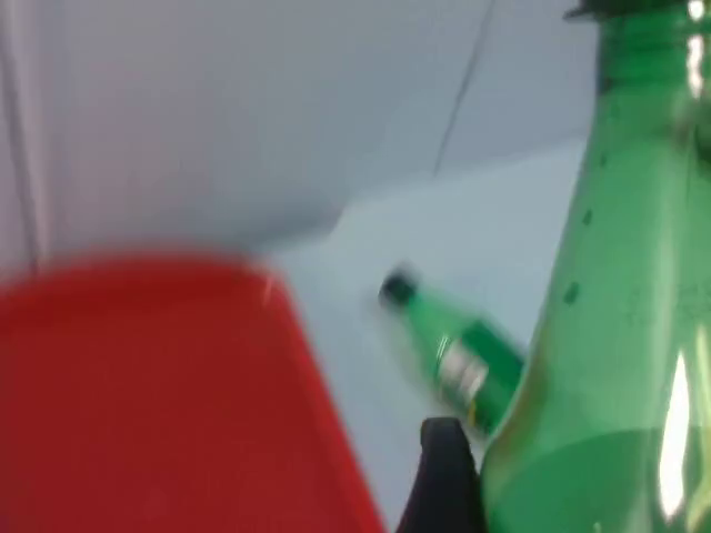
When pixel column 226, row 269 and the tray @ column 146, row 401 are compared by distance to the camera, the closer is the tray @ column 146, row 401.
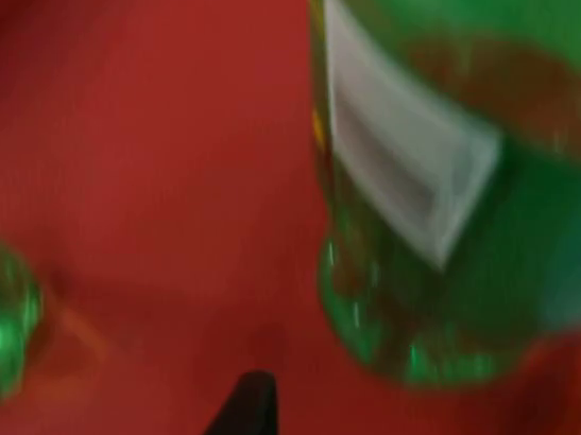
When pixel column 95, row 124 and pixel column 271, row 333 are compared by distance to the camera, the closer is pixel column 271, row 333.
